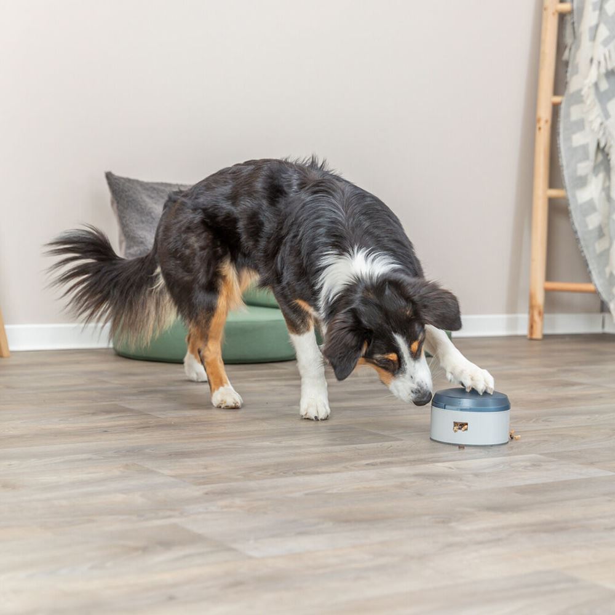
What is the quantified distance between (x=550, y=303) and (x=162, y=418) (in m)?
3.15

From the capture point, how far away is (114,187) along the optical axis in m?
4.01

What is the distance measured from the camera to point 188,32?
13.9ft

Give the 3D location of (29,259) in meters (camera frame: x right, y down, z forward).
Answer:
(-1.22, -0.21, 4.05)

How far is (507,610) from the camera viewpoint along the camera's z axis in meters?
1.24

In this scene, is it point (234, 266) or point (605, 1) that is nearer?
point (234, 266)

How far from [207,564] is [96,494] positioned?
0.48 m

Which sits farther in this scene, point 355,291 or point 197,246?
point 197,246

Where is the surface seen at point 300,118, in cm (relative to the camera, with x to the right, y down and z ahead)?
(-3, -92, 448)

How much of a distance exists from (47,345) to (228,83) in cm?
147

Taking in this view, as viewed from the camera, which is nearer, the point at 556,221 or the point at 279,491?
the point at 279,491

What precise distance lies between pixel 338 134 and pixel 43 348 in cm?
175

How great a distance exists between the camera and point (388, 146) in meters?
4.68

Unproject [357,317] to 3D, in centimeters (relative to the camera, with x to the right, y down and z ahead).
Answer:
(12, 2, 225)

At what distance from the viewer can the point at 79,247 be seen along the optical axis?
10.1 ft

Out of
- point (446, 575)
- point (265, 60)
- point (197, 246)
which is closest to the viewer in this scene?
point (446, 575)

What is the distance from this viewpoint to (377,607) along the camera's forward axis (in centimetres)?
124

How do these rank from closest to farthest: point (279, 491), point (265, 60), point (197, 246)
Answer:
1. point (279, 491)
2. point (197, 246)
3. point (265, 60)

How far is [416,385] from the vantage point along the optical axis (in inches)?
90.0

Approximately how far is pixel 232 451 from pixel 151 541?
2.28 feet

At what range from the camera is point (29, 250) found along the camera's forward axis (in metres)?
4.05

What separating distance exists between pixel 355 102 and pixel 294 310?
220 cm

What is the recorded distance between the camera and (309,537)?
1.53 metres
